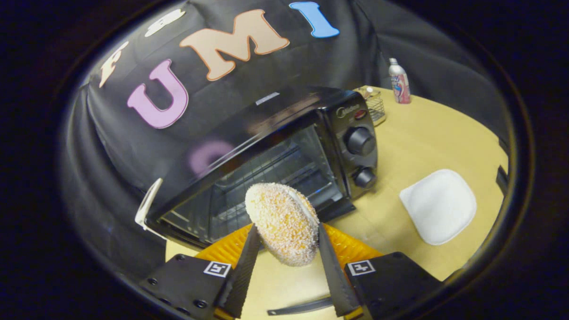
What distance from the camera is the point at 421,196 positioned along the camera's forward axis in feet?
0.552

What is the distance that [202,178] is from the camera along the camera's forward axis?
12.2 cm

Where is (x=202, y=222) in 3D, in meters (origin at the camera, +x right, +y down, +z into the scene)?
(-0.141, 0.119, 0.215)

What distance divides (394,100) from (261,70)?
533 mm

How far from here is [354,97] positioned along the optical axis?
12.3 cm

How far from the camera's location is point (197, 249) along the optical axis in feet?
0.569

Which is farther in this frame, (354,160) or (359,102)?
(354,160)

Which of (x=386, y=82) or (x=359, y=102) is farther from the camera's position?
(x=386, y=82)

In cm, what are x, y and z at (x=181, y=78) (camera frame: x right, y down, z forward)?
(-40.4, -37.2, 41.6)

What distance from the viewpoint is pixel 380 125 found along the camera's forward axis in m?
0.374

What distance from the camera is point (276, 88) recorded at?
22.01 inches

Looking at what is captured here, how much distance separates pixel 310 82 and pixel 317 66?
92mm

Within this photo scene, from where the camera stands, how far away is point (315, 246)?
11.1cm

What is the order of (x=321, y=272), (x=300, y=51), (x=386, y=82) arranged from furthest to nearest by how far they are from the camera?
(x=386, y=82)
(x=300, y=51)
(x=321, y=272)

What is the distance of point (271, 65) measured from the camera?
490mm

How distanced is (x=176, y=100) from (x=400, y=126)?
2.582 ft

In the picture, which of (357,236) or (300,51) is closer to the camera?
(357,236)

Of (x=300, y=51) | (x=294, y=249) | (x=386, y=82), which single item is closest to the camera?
(x=294, y=249)

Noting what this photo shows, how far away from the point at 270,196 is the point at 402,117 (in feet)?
1.582

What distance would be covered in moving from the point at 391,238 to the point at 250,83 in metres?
0.654

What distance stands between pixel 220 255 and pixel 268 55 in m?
0.657

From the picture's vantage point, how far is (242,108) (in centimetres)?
57.1

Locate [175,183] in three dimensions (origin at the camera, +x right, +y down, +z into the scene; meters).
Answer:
(-0.137, 0.031, 0.156)
